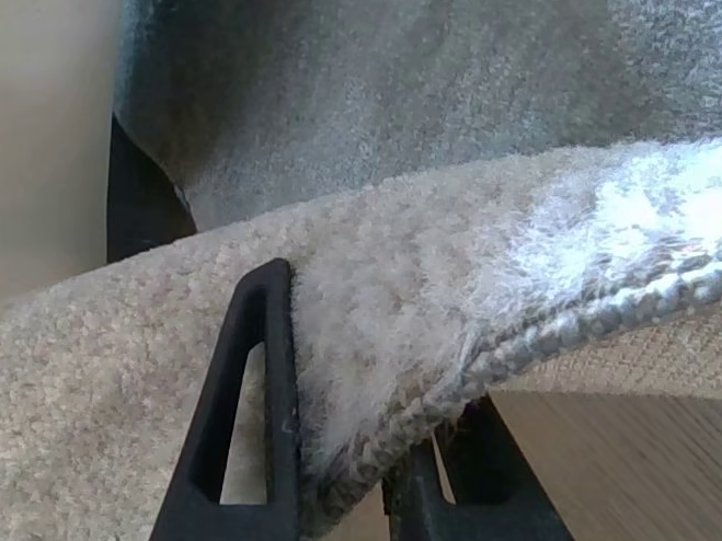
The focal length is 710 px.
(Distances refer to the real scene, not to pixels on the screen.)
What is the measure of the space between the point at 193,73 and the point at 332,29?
6.35 inches

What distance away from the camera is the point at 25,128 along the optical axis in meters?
0.262

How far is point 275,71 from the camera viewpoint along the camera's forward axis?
440 mm

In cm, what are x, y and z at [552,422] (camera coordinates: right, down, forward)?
(9.8, 7.9, 37.4)

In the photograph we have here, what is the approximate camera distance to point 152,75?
0.550 meters

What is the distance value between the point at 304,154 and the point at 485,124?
5.84 inches

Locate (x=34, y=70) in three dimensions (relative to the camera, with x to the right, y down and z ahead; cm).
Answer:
(-11.9, -7.3, 24.8)

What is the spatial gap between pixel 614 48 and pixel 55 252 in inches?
9.90

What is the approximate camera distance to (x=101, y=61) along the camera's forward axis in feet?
0.870

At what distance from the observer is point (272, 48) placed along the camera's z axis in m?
0.435

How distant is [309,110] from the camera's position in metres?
0.431

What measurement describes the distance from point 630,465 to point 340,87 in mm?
248

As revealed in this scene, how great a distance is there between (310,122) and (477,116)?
0.129 m

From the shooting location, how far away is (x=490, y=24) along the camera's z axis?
1.036ft

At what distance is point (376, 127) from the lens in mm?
395

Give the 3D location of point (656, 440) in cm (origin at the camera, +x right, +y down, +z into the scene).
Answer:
(13.4, 7.8, 33.3)

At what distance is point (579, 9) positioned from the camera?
0.285m

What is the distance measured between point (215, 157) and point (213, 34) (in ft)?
0.312
